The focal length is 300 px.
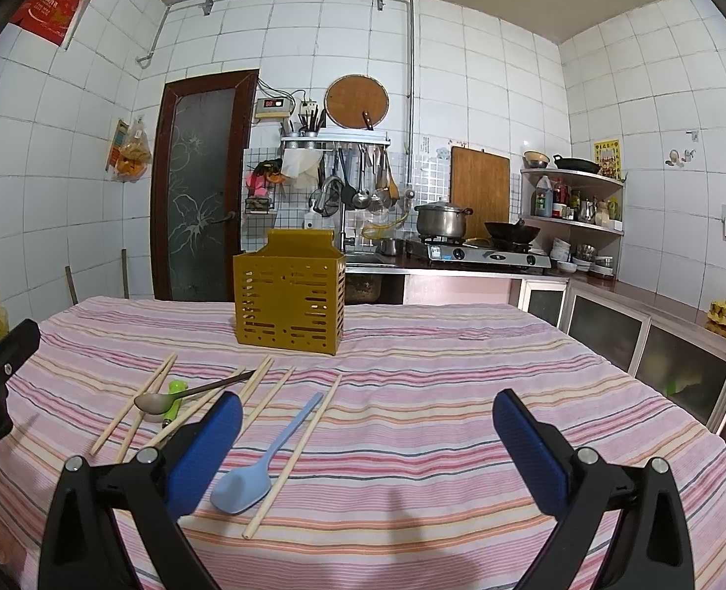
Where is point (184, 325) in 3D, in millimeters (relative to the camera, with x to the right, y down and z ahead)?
(-308, 51, 460)

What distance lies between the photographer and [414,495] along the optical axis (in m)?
0.176

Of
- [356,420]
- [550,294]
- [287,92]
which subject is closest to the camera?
[356,420]

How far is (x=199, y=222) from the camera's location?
1.599m

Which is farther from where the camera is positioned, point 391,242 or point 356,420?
point 391,242

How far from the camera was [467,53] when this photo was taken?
1510 millimetres

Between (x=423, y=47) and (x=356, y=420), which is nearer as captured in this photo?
(x=356, y=420)

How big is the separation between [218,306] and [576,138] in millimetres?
2551

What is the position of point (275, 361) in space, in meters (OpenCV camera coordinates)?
(-0.112, 0.084, 0.371)

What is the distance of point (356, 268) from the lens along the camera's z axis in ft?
3.877

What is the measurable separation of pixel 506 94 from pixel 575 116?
2.142 ft

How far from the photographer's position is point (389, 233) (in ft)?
5.563

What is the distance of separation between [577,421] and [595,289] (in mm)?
1288

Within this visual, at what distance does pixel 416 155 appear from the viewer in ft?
5.391

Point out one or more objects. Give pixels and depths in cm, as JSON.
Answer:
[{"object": "light blue plastic spoon", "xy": [250, 477], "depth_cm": 18.2}, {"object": "yellow perforated utensil holder", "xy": [289, 298], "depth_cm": 40.4}, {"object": "striped tablecloth", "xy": [439, 382], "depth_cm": 33.3}, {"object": "pot", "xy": [440, 220], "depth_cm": 135.4}, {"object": "metal spoon", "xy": [154, 401], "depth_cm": 22.3}]

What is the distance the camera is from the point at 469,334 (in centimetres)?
48.2

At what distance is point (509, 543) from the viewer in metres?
0.124

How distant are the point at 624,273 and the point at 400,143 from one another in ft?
5.311
